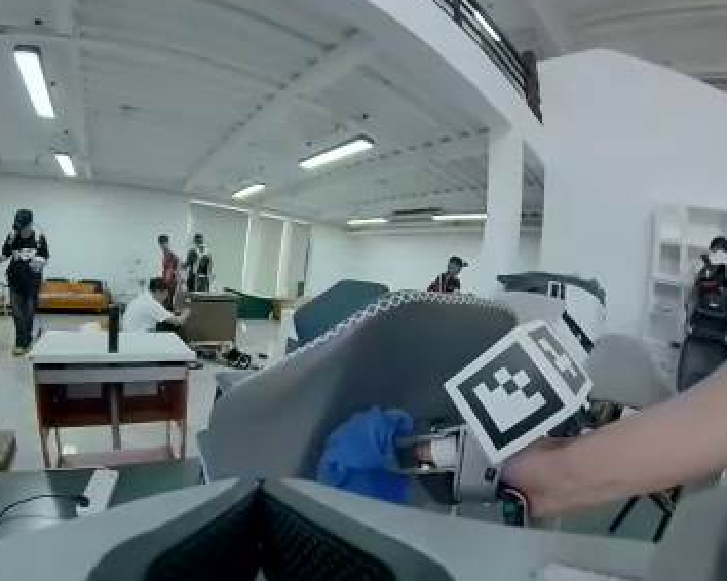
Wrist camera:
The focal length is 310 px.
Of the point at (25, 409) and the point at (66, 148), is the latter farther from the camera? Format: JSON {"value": true}
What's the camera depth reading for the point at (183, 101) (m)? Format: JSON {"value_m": 2.70}
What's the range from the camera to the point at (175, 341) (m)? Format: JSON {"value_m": 1.15}
